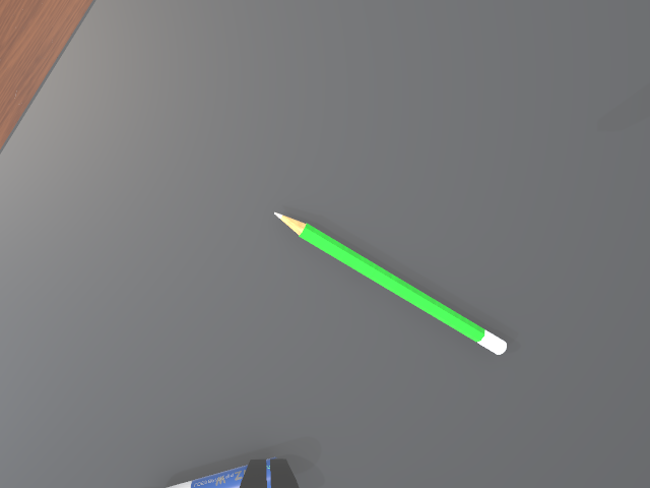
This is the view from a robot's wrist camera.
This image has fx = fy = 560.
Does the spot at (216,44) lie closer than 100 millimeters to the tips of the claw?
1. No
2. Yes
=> 1
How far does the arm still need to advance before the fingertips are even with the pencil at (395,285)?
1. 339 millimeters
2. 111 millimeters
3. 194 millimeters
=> 2
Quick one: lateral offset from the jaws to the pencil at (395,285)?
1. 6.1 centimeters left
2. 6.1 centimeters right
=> 2
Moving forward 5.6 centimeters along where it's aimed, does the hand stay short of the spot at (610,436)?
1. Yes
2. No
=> 1
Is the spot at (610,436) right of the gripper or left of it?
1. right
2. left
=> 1
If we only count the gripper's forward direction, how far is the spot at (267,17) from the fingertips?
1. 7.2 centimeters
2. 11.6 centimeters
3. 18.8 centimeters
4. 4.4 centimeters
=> 2
